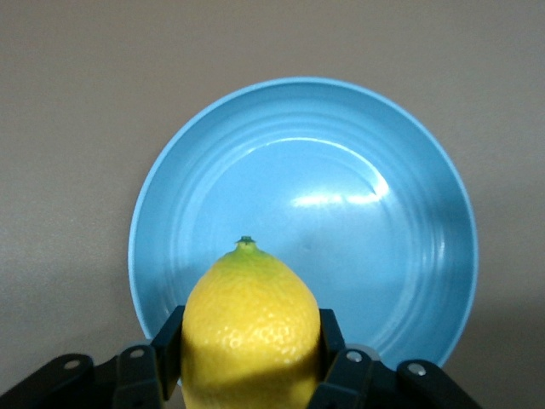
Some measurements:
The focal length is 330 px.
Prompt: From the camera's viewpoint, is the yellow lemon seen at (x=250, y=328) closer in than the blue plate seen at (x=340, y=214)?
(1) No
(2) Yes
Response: (2)

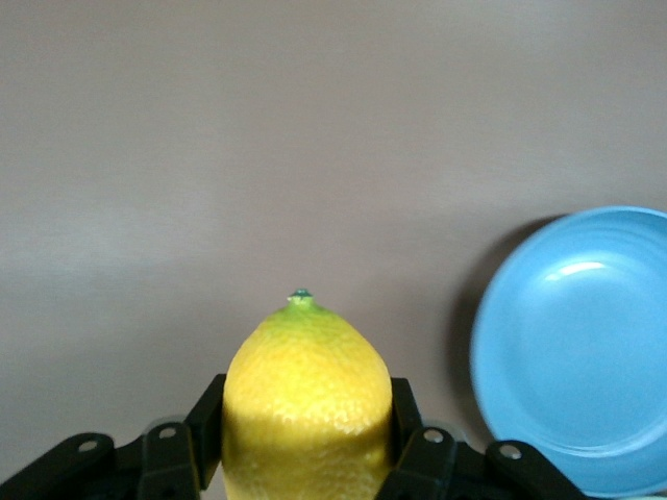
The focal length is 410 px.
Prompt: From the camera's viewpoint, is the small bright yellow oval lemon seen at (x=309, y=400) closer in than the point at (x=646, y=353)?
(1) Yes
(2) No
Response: (1)

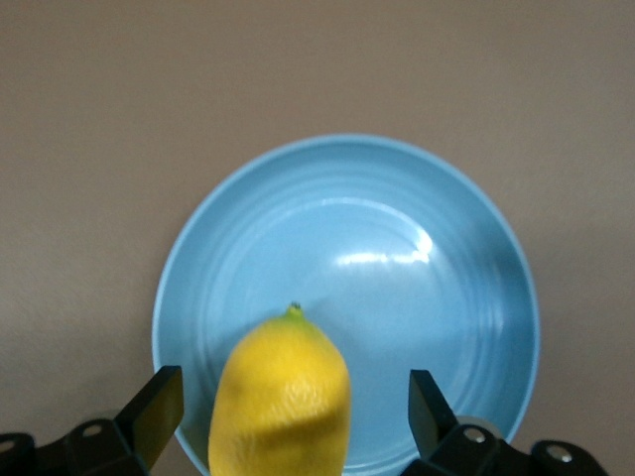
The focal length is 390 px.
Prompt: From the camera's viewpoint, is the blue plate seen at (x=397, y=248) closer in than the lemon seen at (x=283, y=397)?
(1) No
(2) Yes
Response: (1)

